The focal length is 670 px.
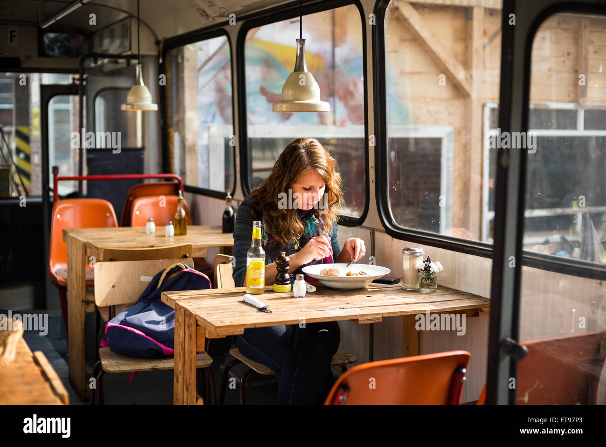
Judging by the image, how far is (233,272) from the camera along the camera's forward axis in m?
3.00

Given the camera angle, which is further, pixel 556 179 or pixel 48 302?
pixel 48 302

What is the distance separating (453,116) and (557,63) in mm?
1911

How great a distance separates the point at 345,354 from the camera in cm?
323

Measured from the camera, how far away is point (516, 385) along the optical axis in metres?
1.53

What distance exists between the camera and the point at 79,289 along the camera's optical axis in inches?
156

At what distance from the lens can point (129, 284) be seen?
335cm

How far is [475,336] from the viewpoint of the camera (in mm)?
2994

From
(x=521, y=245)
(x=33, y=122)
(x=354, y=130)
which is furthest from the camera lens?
(x=33, y=122)

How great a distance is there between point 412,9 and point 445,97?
1.81ft

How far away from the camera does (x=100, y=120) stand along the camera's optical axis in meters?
6.48

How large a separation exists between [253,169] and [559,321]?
391 centimetres

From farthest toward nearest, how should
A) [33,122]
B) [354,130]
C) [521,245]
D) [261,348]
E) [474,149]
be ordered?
[33,122] → [354,130] → [474,149] → [261,348] → [521,245]

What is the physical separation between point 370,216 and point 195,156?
2.96 metres

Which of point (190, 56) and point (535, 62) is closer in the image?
point (535, 62)

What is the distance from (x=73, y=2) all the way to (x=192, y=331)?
13.2 ft

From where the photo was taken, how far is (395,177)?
367 cm

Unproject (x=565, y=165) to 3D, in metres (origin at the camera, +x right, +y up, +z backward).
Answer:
(0.74, 0.16, -1.88)

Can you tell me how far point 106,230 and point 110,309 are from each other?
1320 mm

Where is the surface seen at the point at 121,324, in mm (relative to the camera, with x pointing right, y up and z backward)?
(-816, -456, -2998)

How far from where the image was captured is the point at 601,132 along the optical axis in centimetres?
203

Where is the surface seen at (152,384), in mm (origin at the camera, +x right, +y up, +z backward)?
(-957, -1022, -4246)
